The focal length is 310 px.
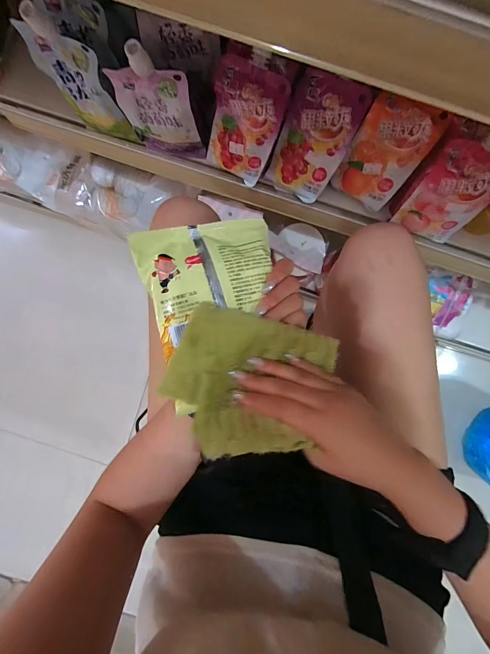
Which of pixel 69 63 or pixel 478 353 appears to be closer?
pixel 69 63

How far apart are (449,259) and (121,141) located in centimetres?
50.4

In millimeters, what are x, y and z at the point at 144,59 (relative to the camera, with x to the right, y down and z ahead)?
(-91, -242, 281)

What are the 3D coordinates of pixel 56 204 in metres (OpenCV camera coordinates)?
(-0.372, -0.241, 0.615)

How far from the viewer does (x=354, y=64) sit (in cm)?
16.6

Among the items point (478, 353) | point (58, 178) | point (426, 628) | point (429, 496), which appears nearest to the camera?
point (429, 496)

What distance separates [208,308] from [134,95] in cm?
24.6

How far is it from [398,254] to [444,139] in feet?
0.400

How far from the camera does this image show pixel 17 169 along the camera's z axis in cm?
61.0

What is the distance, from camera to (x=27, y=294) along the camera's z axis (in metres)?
1.277

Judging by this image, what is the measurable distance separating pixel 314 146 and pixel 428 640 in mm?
516

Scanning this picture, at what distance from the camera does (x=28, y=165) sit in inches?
24.10

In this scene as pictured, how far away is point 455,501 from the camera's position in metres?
0.249

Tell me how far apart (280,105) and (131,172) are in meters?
0.375

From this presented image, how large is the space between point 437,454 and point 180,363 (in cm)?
31.0

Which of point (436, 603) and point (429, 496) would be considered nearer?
point (429, 496)

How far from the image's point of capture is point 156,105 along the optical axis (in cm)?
33.4

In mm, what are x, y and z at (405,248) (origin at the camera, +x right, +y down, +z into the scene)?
(200, -98, 387)

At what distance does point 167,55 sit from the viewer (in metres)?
0.339

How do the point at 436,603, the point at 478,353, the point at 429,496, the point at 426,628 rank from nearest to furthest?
the point at 429,496
the point at 426,628
the point at 436,603
the point at 478,353

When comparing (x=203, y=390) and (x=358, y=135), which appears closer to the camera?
(x=203, y=390)

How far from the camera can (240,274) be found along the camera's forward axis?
11.91 inches

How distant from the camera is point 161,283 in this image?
0.952ft
